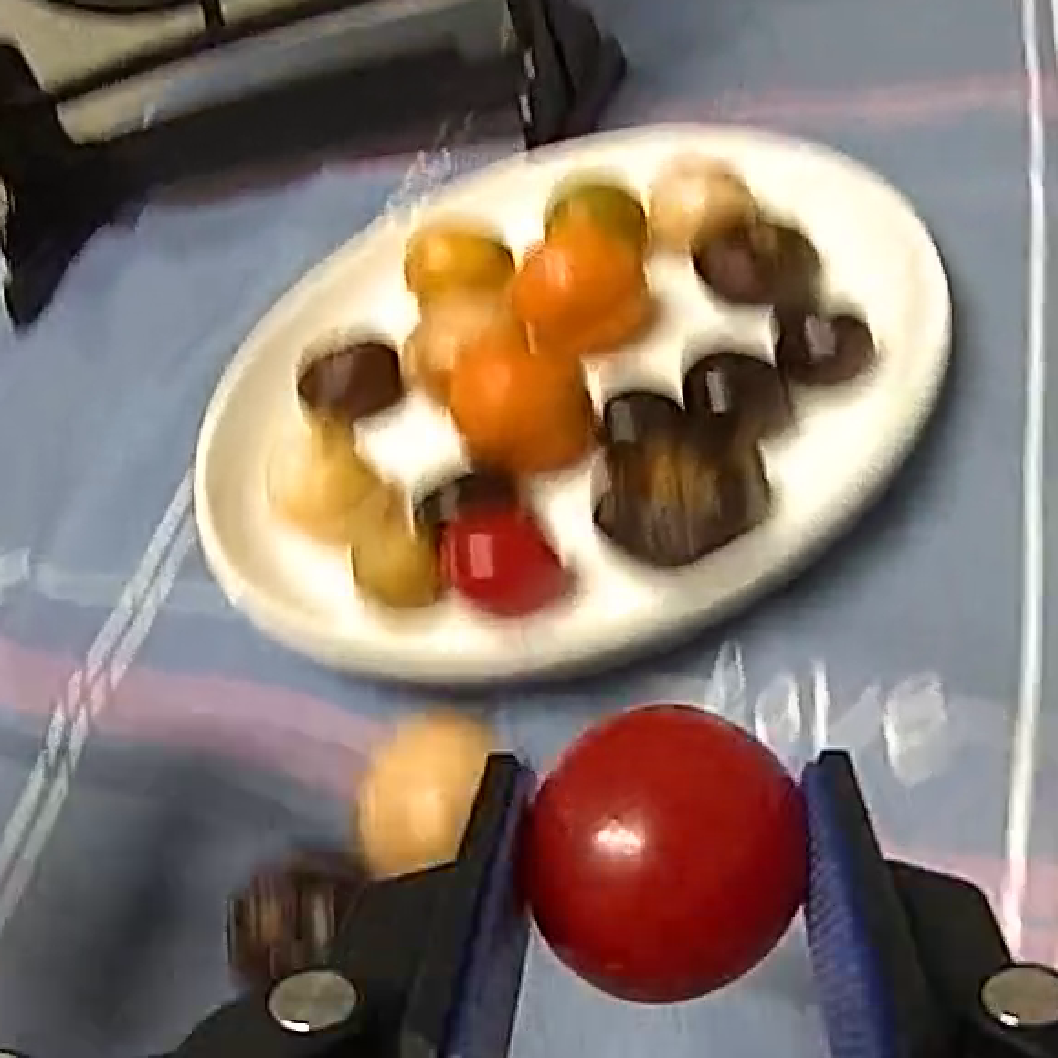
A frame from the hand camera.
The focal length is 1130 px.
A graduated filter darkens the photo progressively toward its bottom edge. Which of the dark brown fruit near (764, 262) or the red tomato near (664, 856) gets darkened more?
the red tomato

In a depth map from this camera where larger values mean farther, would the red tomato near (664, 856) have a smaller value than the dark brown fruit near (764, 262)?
yes

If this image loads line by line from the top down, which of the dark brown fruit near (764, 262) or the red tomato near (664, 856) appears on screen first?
the dark brown fruit

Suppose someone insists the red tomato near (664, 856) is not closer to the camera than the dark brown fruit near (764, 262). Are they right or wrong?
wrong

